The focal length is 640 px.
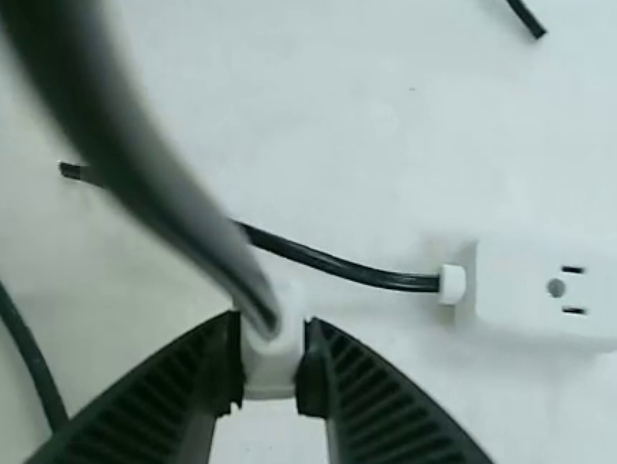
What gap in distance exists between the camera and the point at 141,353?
0.629ft

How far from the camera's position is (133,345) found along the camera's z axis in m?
0.19

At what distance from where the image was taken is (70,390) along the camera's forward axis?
7.39 inches

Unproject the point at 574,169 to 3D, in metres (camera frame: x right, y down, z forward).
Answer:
(0.089, -0.021, 0.218)

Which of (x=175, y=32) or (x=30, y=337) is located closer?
(x=30, y=337)

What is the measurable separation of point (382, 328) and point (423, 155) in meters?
0.06

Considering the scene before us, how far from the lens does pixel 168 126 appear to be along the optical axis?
214mm

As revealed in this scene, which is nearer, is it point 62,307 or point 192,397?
point 192,397

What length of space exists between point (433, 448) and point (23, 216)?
15.8 cm

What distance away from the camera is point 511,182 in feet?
0.71

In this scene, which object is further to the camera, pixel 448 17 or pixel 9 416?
pixel 448 17

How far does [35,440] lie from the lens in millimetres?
183

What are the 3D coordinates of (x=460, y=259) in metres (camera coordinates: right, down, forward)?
(0.046, 0.009, 0.197)

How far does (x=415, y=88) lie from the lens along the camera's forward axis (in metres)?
0.22

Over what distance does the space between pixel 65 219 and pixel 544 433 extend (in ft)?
0.53

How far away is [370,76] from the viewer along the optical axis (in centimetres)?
22.3

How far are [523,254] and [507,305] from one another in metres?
0.02

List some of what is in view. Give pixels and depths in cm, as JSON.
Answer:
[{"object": "white socket", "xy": [544, 297], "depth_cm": 18.4}, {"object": "small white plug", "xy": [269, 364], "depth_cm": 12.0}]
